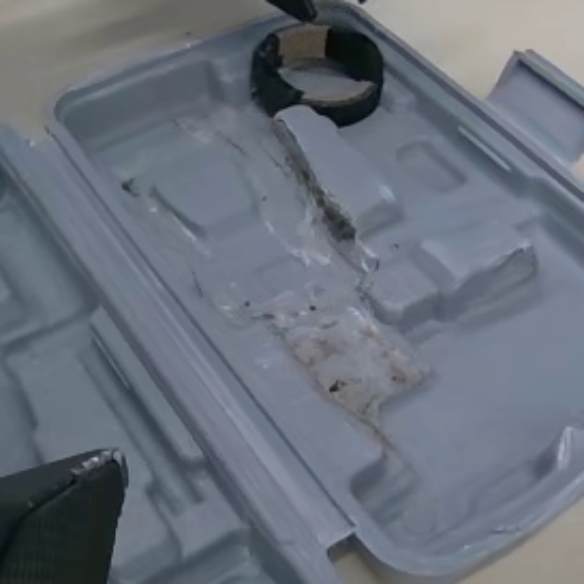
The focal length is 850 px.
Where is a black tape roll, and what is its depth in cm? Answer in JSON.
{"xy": [306, 43], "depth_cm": 29.7}
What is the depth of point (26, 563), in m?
0.074
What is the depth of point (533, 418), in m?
0.216
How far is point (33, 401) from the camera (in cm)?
20.7
